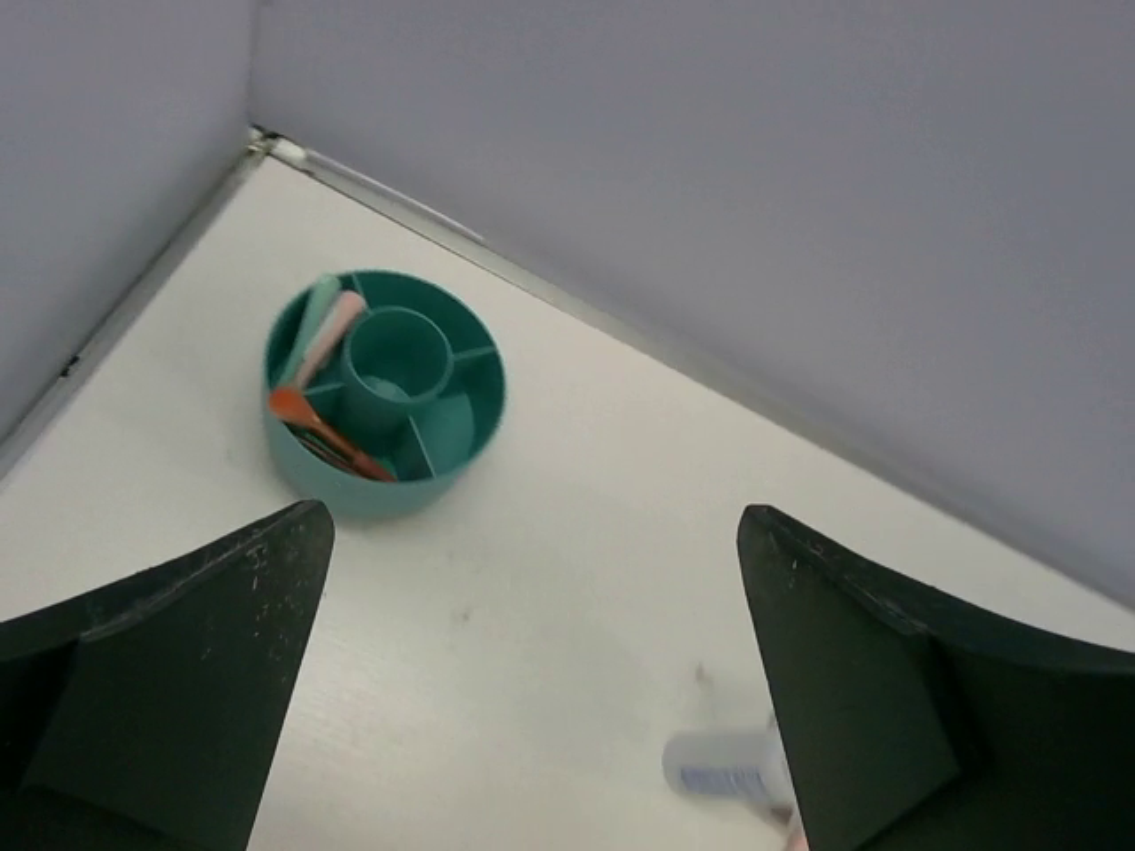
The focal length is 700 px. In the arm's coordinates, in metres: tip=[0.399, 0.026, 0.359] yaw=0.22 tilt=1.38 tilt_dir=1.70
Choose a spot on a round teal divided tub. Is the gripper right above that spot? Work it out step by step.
Round teal divided tub: at (428, 341)
Where the gripper would land: (334, 695)
Offset right in the image ~ 0.015 m
Offset up in the image ~ 0.199 m
Image right, in the arm's axes = (cos(yaw), sin(yaw)) = (cos(0.22), sin(0.22)) = (0.976, 0.218)
Image up, in the arm's axes = (-sin(yaw), cos(yaw)) = (-0.218, 0.976)
Move = offset right * image right + offset up * image up = 0.015 * (0.976, 0.218) + 0.199 * (-0.218, 0.976) = (-0.029, 0.197) m
Target = tip + move = (0.399, 0.026) + (-0.029, 0.197) = (0.370, 0.223) m
Length of the move = sqrt((-0.029)**2 + 0.197**2) = 0.199 m
Lined up (within 0.02 m)? 0.199 >= 0.02, so no
